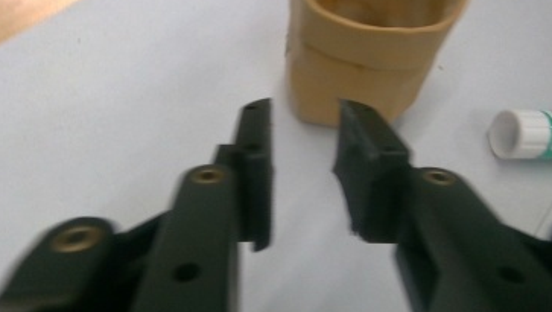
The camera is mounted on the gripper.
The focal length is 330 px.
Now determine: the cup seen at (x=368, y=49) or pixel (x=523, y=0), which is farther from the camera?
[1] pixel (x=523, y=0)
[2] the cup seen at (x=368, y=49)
1
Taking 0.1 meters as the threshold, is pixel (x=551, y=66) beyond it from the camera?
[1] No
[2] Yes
2
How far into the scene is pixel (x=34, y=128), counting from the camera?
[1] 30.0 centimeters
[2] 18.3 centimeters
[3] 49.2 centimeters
2
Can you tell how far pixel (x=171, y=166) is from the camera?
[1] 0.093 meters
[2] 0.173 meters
2
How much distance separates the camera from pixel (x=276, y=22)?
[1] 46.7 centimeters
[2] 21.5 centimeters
2
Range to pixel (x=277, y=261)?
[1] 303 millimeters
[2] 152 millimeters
2
